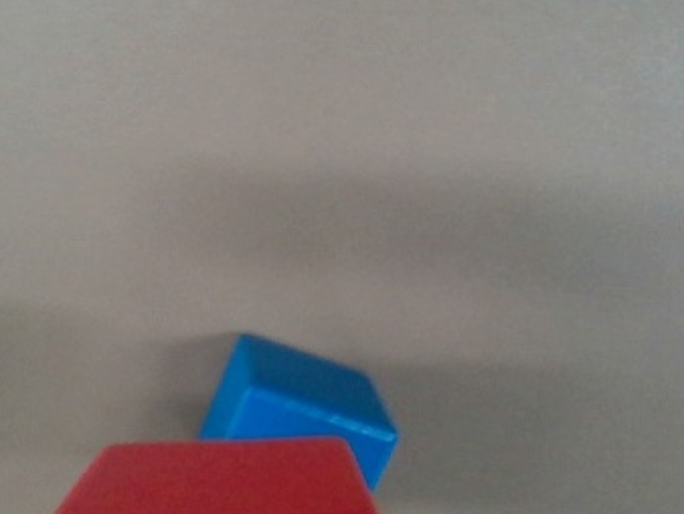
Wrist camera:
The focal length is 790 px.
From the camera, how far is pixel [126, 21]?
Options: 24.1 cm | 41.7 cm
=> 24.1 cm
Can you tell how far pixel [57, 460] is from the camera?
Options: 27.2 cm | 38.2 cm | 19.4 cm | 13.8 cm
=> 27.2 cm
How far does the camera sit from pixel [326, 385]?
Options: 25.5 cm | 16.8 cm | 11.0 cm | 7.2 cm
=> 25.5 cm
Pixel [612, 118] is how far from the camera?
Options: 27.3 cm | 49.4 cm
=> 27.3 cm
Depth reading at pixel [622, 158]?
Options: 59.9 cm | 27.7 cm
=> 27.7 cm
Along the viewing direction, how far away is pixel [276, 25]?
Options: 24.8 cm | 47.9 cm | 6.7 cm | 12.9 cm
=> 24.8 cm
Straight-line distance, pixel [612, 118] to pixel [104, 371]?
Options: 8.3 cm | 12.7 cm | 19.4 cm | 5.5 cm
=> 19.4 cm
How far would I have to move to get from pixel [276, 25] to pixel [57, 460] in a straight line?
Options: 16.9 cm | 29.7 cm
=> 16.9 cm
